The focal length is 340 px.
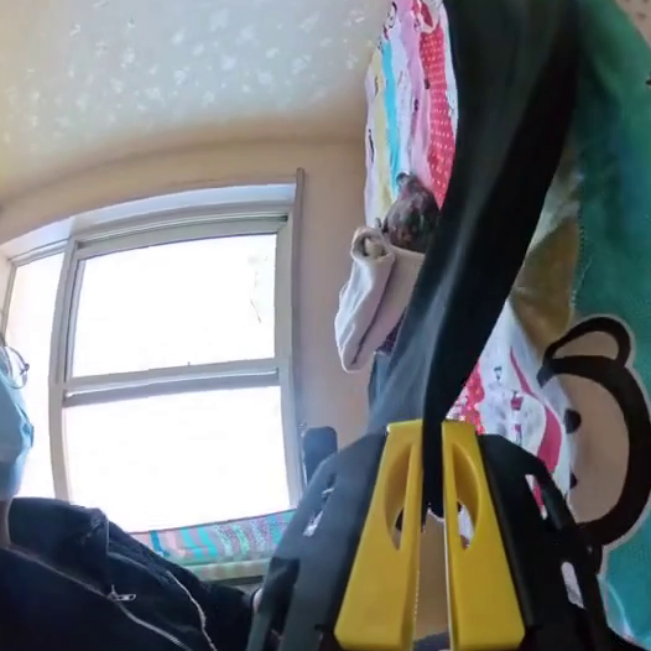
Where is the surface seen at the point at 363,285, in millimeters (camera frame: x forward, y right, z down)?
(598, 61, -69)

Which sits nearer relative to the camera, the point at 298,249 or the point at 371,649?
the point at 371,649

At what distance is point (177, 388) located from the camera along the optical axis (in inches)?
64.01

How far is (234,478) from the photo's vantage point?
151.5cm

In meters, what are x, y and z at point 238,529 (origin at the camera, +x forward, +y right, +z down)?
(1.238, -0.398, 0.779)

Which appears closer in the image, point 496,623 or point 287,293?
point 496,623

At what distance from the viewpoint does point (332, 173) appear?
5.581 feet

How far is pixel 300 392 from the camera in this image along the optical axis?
147.4 centimetres

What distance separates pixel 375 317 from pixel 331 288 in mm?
975

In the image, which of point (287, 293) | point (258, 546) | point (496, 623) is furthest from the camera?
point (287, 293)

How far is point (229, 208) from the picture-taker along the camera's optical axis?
71.82 inches

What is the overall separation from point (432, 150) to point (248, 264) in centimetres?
136.8

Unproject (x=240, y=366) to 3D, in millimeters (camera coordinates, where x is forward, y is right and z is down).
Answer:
(1647, -402, 178)

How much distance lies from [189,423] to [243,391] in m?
0.300

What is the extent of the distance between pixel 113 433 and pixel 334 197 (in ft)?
5.027

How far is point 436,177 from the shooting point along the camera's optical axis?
0.549 metres

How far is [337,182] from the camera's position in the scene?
1.691 meters

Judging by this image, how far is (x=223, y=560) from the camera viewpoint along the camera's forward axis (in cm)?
113.1

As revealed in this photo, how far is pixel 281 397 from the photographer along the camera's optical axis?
1555 mm

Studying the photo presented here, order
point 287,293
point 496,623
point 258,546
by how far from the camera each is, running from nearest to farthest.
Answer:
point 496,623, point 258,546, point 287,293

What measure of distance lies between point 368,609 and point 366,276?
548mm

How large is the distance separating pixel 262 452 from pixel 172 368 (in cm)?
60.0
